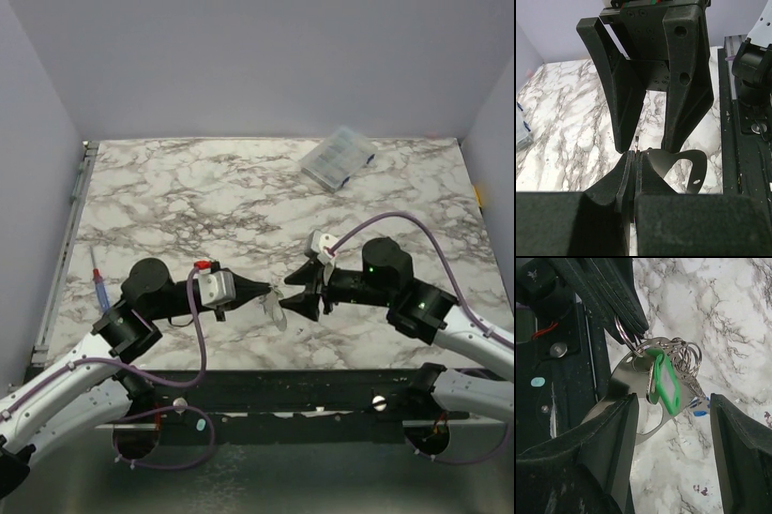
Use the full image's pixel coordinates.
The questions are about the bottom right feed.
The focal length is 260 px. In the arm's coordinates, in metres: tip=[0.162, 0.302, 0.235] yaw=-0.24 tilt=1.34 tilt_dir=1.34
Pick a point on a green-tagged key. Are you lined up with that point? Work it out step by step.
Green-tagged key: pixel (664, 381)
Going straight down, the gripper lands at: (672, 401)
Error right in the image ~ -0.003 m
Error up in the image ~ 0.005 m
Image right, in the arm's axes = (cos(yaw), sin(yaw)) = (cos(-0.24), sin(-0.24)) = (0.971, -0.238)
Image up, in the arm's axes = (-sin(yaw), cos(yaw)) = (0.238, 0.971)
Move = error right * image right + error up * image up = -0.003 * (0.971, -0.238) + 0.005 * (0.238, 0.971) = (-0.002, 0.006) m
Goal = tip + move = (0.162, 0.302) + (-0.002, 0.006) = (0.160, 0.308) m
Length of the move = sqrt((-0.002)**2 + 0.006**2) = 0.006 m
Lined up (within 0.02 m)? 0.006 < 0.02, so yes
